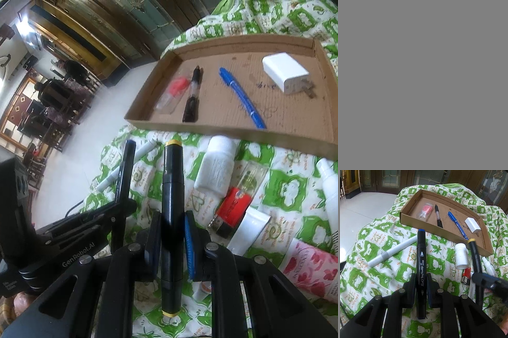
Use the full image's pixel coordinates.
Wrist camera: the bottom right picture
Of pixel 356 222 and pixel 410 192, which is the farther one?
pixel 356 222

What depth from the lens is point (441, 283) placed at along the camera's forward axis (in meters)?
0.148

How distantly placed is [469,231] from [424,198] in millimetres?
223

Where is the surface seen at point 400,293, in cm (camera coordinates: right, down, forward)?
(-2.4, 4.0, 7.2)

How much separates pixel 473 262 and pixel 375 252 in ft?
0.569

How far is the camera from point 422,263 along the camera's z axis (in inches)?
4.48

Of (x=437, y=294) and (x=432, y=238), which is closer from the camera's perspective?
(x=437, y=294)

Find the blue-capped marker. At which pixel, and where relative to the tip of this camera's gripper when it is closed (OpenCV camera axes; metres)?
(420, 260), offset (0.001, -0.027, -0.015)

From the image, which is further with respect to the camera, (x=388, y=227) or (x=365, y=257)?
(x=388, y=227)

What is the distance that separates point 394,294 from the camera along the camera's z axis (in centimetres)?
6.9

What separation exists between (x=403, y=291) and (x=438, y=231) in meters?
0.147

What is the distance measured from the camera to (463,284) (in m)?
0.159

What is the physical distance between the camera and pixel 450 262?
0.174m

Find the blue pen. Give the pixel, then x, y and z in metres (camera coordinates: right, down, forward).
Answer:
(458, 225), at (0.110, -0.090, 0.226)

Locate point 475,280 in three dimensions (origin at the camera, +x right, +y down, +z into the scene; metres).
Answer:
(0.079, 0.041, 0.099)

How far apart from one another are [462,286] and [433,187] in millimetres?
400

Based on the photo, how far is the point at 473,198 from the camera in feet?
0.866

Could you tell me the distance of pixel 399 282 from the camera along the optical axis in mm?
125

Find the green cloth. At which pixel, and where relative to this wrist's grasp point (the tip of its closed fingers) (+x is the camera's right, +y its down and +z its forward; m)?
(375, 273), offset (-0.076, -0.004, -0.017)

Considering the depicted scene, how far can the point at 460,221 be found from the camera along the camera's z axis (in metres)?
0.254
